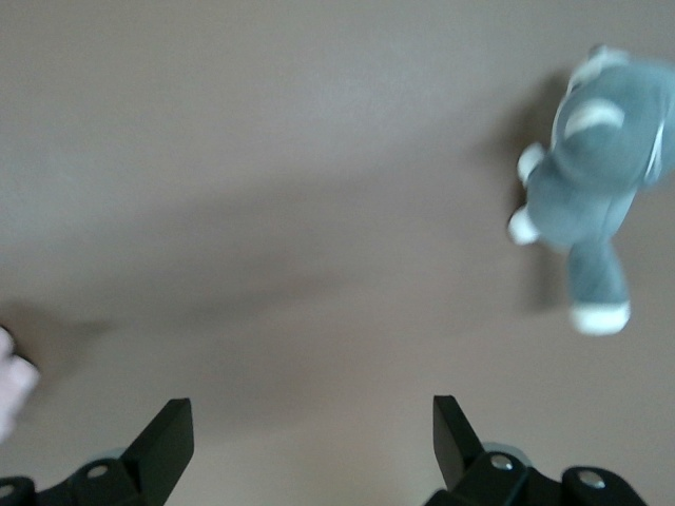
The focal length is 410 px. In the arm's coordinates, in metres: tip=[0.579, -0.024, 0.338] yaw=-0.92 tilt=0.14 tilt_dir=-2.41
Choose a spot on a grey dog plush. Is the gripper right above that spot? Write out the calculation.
Grey dog plush: at (595, 178)
Where the gripper would land: (324, 232)
Gap right in the image ~ 0.248 m
Gap up in the image ~ 0.071 m
Image right, in the arm's axes = (cos(yaw), sin(yaw)) = (cos(-0.92), sin(-0.92)) = (0.606, -0.796)
Image up, in the arm's axes = (-sin(yaw), cos(yaw)) = (0.796, 0.606)
Move = gap right * image right + gap up * image up = 0.248 * (0.606, -0.796) + 0.071 * (0.796, 0.606) = (0.207, -0.154) m
New position = tip + move = (0.579, -0.024) + (0.207, -0.154) = (0.786, -0.178) m
Length of the move = sqrt(0.207**2 + (-0.154)**2) = 0.258 m
Lined up (within 0.02 m)? 0.258 >= 0.02, so no
